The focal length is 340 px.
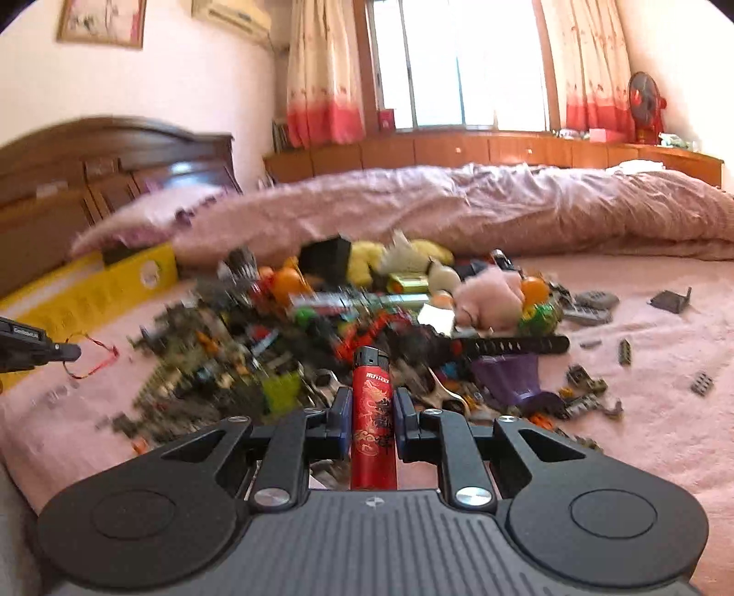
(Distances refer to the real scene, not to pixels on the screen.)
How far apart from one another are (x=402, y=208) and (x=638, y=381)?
19.48 inches

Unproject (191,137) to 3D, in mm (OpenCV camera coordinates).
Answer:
(-1081, -1045, 1590)

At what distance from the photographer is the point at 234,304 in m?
0.381

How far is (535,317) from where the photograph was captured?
302mm

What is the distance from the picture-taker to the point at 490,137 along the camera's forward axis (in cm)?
210.2

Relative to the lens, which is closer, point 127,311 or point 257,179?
point 127,311

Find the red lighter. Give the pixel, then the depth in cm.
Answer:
[373,415], 11.9 cm

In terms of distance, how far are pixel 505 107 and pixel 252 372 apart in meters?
2.975

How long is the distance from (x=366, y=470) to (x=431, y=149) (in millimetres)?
2482

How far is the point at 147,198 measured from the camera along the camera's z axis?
87.3 cm

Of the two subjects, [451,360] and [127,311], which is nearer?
[451,360]

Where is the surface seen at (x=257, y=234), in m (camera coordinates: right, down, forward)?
(-0.238, -0.163, 0.647)

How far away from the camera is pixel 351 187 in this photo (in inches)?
28.10

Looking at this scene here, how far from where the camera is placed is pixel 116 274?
49.8cm

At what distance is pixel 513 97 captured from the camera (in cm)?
227.0

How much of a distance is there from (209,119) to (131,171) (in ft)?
2.733

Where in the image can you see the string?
[94, 362]

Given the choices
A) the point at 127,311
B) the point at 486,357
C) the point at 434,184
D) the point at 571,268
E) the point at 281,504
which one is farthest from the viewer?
the point at 434,184

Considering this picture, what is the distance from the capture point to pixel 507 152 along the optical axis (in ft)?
6.894
